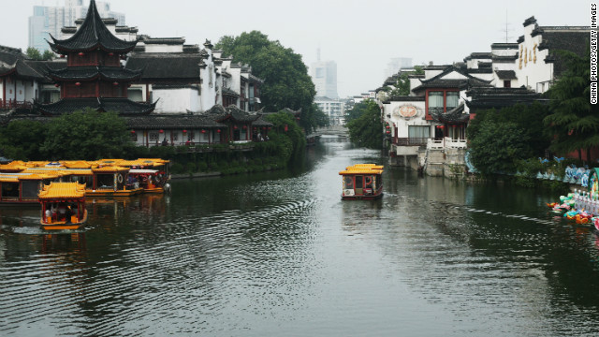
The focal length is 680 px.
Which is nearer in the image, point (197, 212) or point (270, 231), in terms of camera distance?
point (270, 231)

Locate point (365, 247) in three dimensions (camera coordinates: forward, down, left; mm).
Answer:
(31031, 3622, -3022)

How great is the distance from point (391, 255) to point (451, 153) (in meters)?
34.4

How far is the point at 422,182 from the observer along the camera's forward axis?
194 ft

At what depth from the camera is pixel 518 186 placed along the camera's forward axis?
5203 cm

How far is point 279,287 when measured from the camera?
24.3 metres

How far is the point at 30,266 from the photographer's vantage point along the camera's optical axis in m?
27.5

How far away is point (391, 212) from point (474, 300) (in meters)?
19.4

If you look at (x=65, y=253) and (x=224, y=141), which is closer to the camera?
(x=65, y=253)

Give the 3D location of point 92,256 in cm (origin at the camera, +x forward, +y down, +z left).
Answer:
(2927, 382, 896)

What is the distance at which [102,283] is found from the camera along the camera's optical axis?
24.9 meters

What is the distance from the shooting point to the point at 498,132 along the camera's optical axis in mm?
54438

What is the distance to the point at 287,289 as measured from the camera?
24109 millimetres

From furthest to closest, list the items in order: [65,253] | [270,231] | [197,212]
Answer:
[197,212]
[270,231]
[65,253]

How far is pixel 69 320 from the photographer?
2077 cm

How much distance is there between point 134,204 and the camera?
4622 cm

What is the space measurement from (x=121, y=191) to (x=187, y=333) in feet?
104

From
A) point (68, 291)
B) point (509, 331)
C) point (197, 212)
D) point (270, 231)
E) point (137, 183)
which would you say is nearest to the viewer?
point (509, 331)

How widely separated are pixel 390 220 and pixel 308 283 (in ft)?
47.3

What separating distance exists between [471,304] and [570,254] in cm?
922

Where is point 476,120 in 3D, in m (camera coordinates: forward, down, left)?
(59.50, -4.23, -15.58)

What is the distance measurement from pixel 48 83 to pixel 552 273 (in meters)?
67.1

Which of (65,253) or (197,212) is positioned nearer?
(65,253)
